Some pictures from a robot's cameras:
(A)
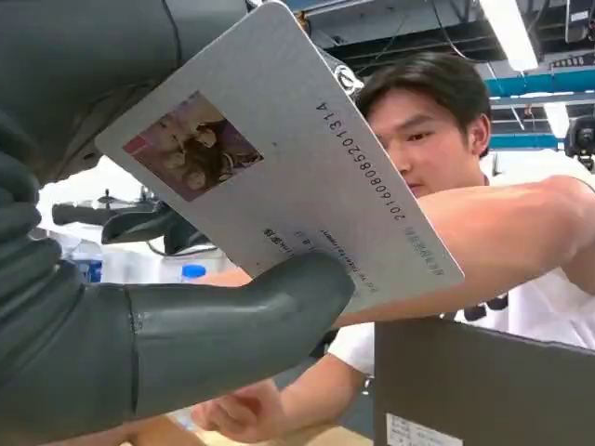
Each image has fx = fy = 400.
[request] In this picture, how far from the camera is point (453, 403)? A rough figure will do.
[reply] About 0.29 m
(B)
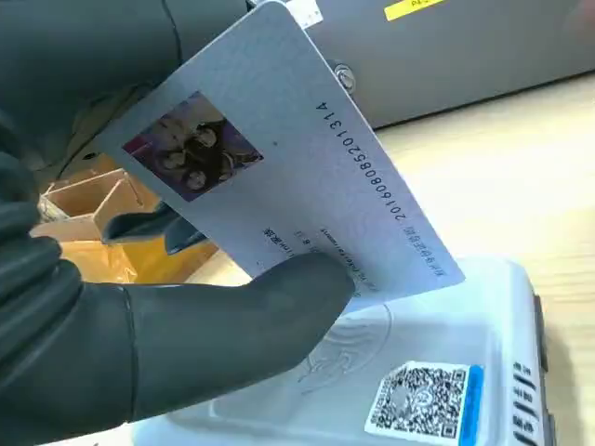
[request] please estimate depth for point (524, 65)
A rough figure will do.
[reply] About 0.36 m
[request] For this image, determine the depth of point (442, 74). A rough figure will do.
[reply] About 0.39 m
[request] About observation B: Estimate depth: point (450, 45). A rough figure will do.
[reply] About 0.37 m
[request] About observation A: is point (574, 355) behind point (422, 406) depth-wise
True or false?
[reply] False
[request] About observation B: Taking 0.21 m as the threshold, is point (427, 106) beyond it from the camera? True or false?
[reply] True
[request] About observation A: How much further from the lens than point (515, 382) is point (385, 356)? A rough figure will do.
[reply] About 0.07 m
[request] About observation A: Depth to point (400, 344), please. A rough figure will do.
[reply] About 0.32 m
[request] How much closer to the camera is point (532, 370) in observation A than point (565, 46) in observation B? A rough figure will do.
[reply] 0.09 m
